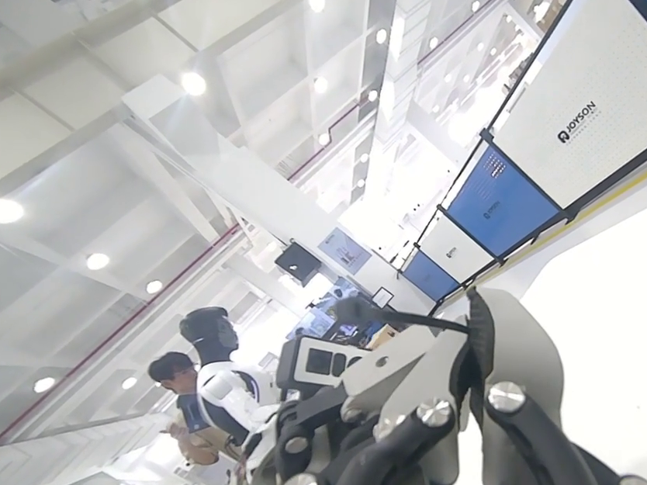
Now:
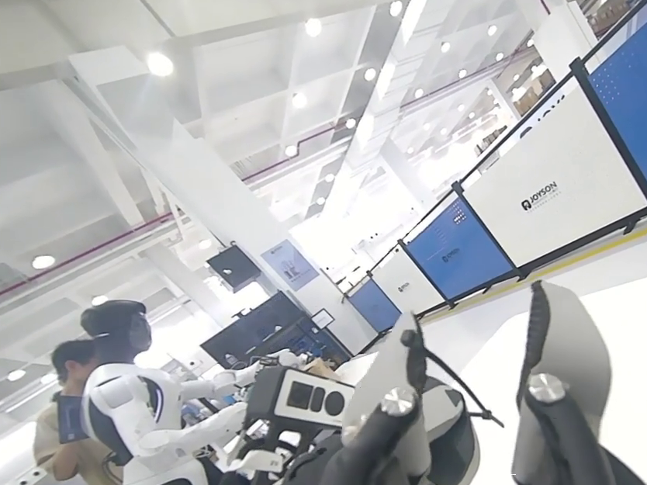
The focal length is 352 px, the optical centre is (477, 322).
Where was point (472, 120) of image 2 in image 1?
[494, 57]
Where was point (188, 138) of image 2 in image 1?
[233, 150]
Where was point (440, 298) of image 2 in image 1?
[489, 257]
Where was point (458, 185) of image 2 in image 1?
[487, 132]
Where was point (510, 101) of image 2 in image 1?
[532, 22]
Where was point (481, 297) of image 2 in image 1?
[530, 248]
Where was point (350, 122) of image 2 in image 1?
[372, 95]
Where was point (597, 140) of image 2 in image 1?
[637, 37]
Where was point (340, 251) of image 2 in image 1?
[389, 229]
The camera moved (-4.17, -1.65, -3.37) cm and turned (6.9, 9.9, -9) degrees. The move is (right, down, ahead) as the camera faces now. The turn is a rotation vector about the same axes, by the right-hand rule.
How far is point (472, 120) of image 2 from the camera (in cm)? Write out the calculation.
Match in image 1: (494, 57)
Lens distortion: small
Without the rotation = (494, 57) rotated by (-6.9, -9.9, 9) degrees = (469, 119)
Disparity in x = 469 - 472 = -3 px, too small to triangulate
Depth by eye ≈ 757.3 cm
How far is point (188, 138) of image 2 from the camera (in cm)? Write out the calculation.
Match in image 1: (233, 150)
Lens distortion: too large to triangulate
Depth by eye ≈ 440.5 cm
